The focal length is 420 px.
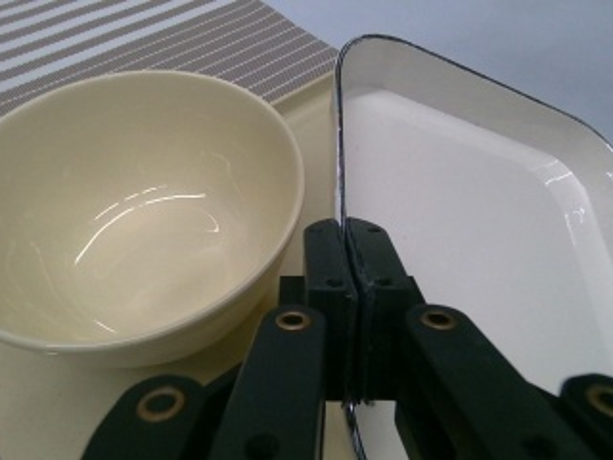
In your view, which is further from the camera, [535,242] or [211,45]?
[211,45]

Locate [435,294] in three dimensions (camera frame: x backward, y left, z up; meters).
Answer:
(-0.170, -0.053, -0.026)

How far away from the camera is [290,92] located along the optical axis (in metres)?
0.278

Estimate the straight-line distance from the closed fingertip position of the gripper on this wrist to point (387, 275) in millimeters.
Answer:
33

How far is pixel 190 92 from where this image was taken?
0.176 meters

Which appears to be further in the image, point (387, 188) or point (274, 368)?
point (387, 188)

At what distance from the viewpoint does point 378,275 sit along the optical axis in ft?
0.266

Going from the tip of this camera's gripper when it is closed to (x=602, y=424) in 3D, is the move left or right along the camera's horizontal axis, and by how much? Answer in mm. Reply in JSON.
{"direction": "right", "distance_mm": 30}

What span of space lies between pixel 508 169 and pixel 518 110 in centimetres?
3.3

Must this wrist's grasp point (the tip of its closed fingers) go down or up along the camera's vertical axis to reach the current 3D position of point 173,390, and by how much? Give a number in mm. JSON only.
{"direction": "down", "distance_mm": 17}

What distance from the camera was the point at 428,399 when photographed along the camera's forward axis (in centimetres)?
6.3

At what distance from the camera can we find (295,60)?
0.987 ft

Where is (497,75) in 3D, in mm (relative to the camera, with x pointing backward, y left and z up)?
(-303, -139, 112)

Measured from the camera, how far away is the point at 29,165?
0.162 m

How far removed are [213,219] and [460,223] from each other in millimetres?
119

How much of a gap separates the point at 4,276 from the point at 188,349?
0.246ft

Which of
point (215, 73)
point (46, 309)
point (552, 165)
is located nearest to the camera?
point (46, 309)

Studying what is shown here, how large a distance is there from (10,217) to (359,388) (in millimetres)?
151

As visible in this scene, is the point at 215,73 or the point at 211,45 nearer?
the point at 215,73

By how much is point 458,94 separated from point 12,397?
243mm

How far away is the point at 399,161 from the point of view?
7.73 inches

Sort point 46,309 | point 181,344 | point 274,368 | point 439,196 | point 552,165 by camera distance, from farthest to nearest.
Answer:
point 552,165
point 439,196
point 46,309
point 181,344
point 274,368

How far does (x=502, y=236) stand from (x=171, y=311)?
0.506 feet

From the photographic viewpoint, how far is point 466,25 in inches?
13.54

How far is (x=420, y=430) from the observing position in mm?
69

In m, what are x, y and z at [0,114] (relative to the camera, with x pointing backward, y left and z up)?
(-0.252, 0.191, 0.072)

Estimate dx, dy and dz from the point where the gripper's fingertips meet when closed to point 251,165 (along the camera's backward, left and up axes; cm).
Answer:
(-7.1, 3.3, 3.5)
